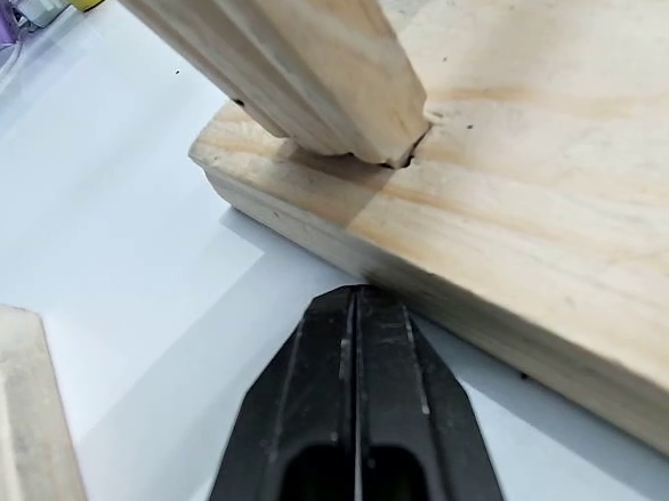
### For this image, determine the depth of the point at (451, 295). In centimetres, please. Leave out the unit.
6

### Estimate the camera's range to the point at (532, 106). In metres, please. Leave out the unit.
0.07

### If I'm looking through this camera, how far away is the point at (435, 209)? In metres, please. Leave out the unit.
0.07

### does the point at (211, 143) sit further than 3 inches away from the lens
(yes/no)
Yes.

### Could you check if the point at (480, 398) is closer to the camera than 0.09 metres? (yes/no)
Yes.

